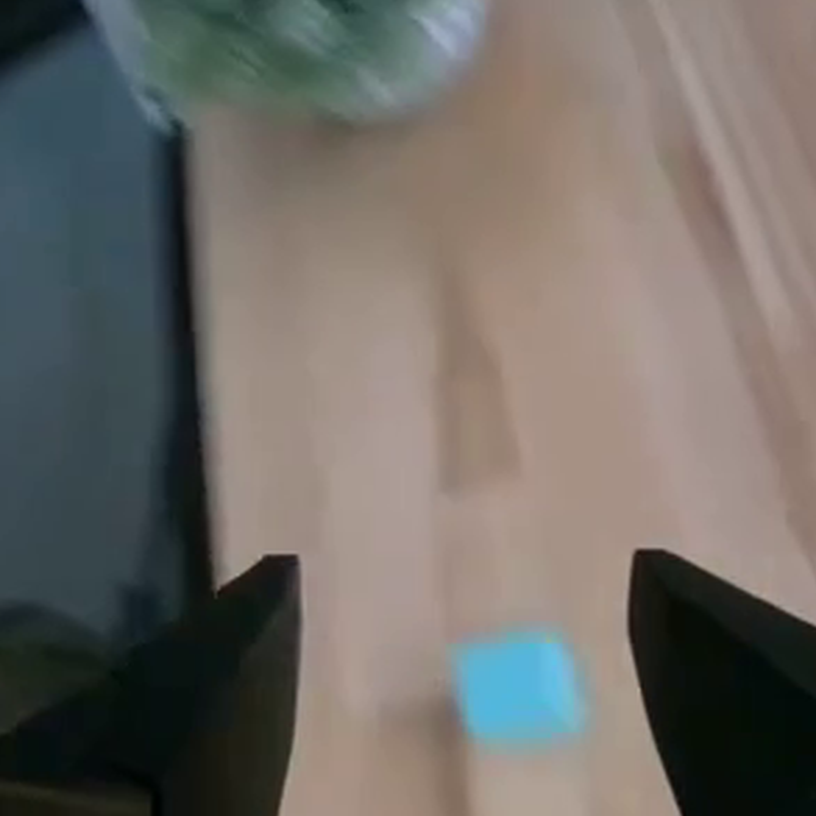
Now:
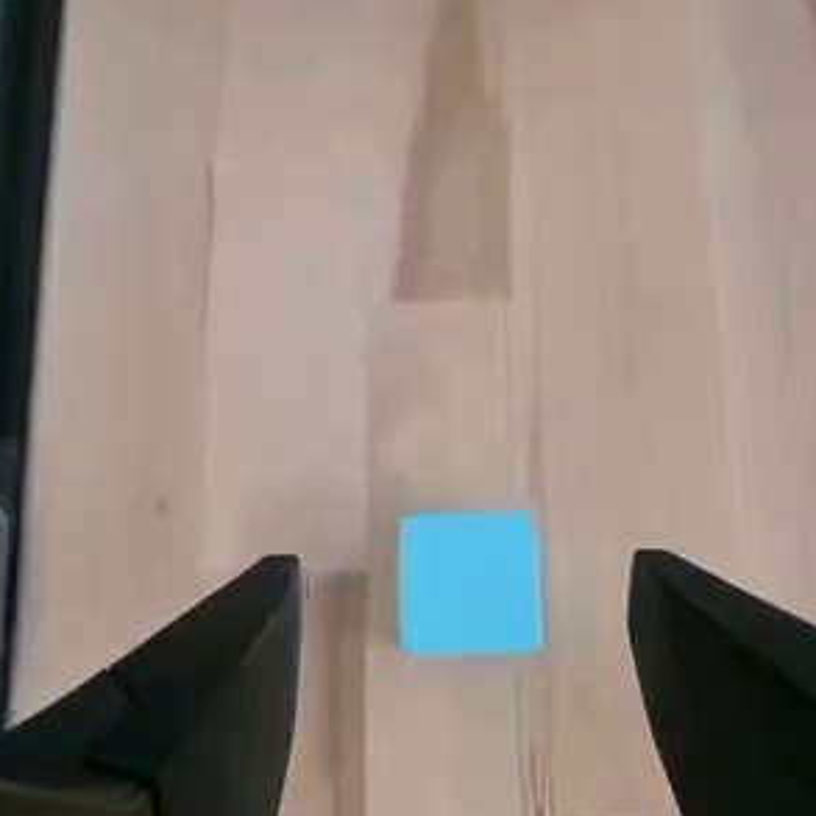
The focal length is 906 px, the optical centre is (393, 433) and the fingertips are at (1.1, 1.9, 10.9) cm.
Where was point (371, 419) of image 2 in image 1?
[440, 580]
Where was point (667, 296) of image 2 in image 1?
[628, 456]
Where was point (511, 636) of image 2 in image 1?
[554, 722]
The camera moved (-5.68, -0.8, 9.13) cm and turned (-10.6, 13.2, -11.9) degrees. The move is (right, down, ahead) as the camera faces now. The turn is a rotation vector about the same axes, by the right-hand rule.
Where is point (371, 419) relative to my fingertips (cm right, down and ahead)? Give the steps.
Match in image 1: (440, 580)
Lens distortion: small
Corrected for the turn = (440, 580) rotated by (10.6, -13.2, 11.9) degrees = (217, 397)
Parallax in x = 217 - 371 = -154 px
Pixels from centre = 217 - 393 = -176 px
Depth = (focal length * move right - pixels from centre * move ahead) / parallax = (906 * (-5.68) - (-176) * 9.13) / (-154) = (-5146.08 - (-1606.88)) / (-154) = -3539.2 / (-154) = 23.0 cm
Right of the camera = (x - centre x) * depth / focal length = (371 - 393) * 23.0 / 906 = -0.6 cm
Down from the camera = (y - centre y) * depth / focal length = (419 - 433) * 23.0 / 906 = -0.4 cm
From the fingertips = (right, down, depth) - fingertips = (-0.6, -0.4, 23.0) - (1.1, 1.9, 10.9) = (-1.7, -2.3, 12.1) cm
Would the fingertips close on that exact spot? no
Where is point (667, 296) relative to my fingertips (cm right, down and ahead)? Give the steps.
Match in image 1: (628, 456)
Lens distortion: small
Corrected for the turn = (628, 456) rotated by (10.6, -13.2, 11.9) degrees = (424, 315)
Parallax in x = 424 - 667 = -243 px
Pixels from centre = 424 - 393 = 31 px
Depth = (focal length * move right - pixels from centre * move ahead) / parallax = (906 * (-5.68) - 31 * 9.13) / (-243) = (-5146.08 - 283.03) / (-243) = -5429.11 / (-243) = 22.3 cm
Right of the camera = (x - centre x) * depth / focal length = (667 - 393) * 22.3 / 906 = 6.7 cm
Down from the camera = (y - centre y) * depth / focal length = (296 - 433) * 22.3 / 906 = -3.4 cm
From the fingertips = (right, down, depth) - fingertips = (6.7, -3.4, 22.3) - (1.1, 1.9, 10.9) = (5.6, -5.3, 11.4) cm
Would the fingertips close on that exact spot? no
